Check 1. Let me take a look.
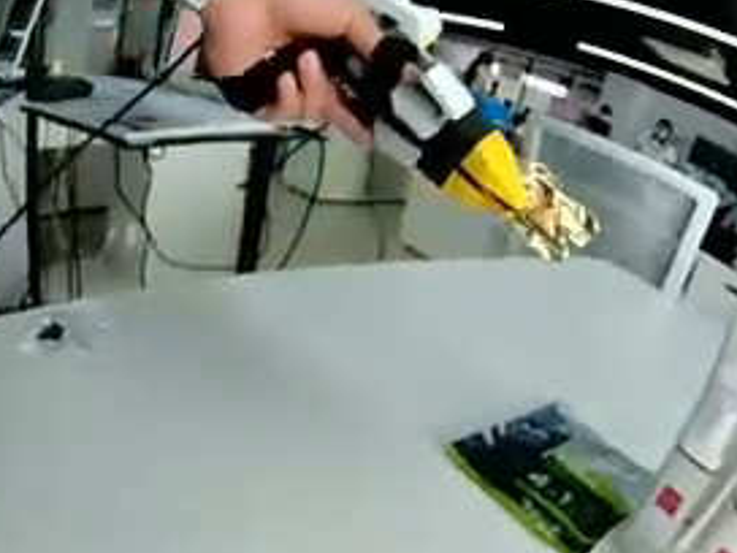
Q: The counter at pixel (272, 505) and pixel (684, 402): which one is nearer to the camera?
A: The counter at pixel (272, 505).
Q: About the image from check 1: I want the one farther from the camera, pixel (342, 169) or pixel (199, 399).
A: Pixel (342, 169).
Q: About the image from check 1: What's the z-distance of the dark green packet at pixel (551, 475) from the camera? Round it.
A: 35cm.
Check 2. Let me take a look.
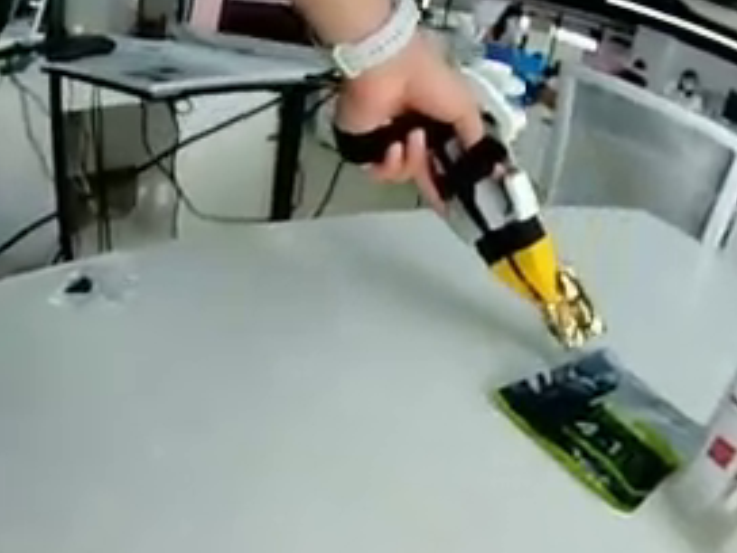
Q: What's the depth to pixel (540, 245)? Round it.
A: 40cm.
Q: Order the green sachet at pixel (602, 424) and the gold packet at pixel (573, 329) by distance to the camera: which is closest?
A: The green sachet.
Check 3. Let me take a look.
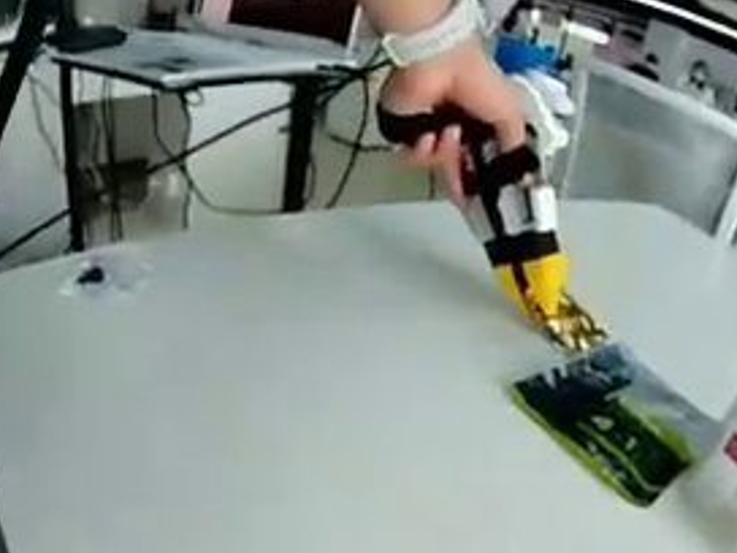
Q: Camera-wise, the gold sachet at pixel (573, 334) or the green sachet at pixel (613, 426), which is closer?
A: The green sachet.
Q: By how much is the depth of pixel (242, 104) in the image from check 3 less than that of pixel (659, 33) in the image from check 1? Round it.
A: 288cm.
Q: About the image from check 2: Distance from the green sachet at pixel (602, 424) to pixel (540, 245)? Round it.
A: 13cm.
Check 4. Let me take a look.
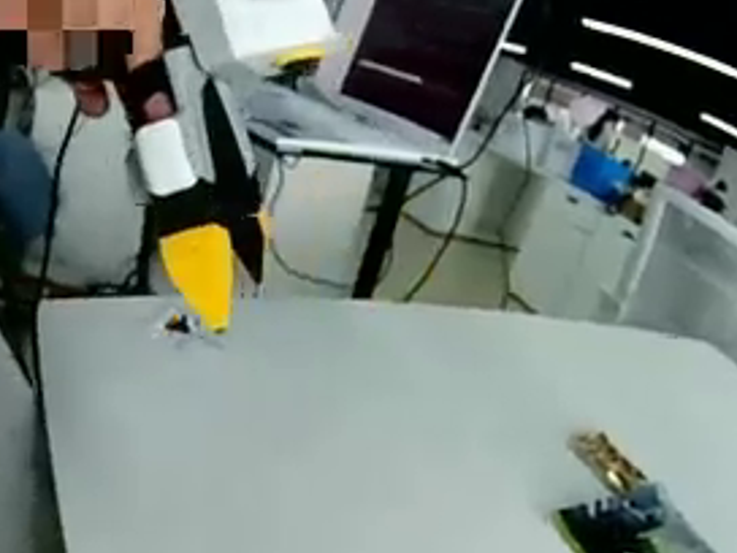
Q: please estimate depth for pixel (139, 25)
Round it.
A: 23cm.
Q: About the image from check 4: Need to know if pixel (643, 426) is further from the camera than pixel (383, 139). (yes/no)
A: No.
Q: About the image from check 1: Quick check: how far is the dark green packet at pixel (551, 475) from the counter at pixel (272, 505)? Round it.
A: 19cm.
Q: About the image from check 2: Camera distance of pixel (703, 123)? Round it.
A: 98cm.
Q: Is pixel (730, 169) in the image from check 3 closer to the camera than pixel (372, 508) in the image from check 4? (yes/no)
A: No.
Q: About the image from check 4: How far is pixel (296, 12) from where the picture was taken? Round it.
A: 25cm.
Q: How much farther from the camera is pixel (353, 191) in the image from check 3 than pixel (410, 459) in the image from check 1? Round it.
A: 254cm.
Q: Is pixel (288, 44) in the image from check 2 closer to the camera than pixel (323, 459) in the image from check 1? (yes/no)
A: No.
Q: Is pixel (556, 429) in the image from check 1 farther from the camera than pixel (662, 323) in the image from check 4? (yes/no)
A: No.
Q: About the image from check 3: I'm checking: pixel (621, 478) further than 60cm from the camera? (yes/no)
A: No.
